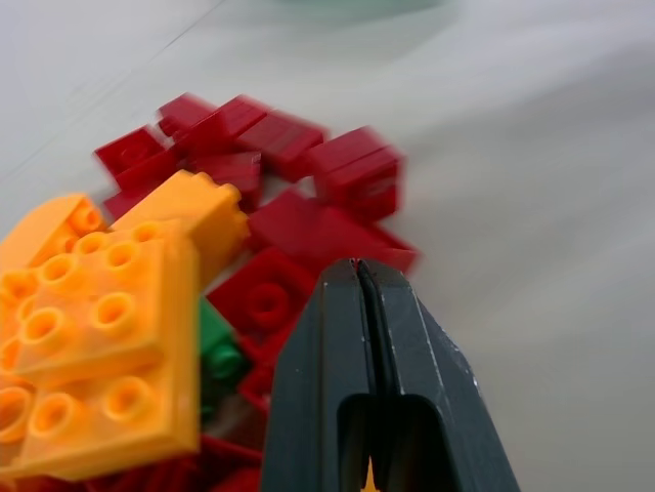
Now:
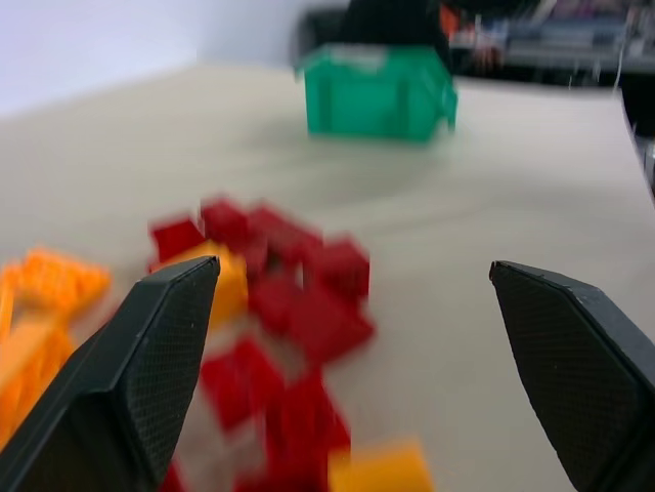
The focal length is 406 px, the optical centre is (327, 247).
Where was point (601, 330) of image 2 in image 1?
on the gripper
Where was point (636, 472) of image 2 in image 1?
on the gripper
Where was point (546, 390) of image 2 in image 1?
on the gripper
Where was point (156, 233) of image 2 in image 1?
[111, 166]
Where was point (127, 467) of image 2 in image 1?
on the gripper
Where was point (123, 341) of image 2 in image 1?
on the gripper
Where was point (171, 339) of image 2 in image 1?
on the gripper
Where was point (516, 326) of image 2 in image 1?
on the gripper
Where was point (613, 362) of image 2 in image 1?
on the gripper
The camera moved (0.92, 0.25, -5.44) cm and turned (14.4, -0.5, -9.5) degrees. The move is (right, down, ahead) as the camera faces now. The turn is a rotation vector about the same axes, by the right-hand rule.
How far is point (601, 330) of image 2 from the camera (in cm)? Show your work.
In image 1: it moves with the camera, so can't triangulate
Estimated depth ≈ 6.6 cm
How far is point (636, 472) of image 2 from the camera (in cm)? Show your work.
In image 1: it moves with the camera, so can't triangulate
Estimated depth ≈ 6.0 cm
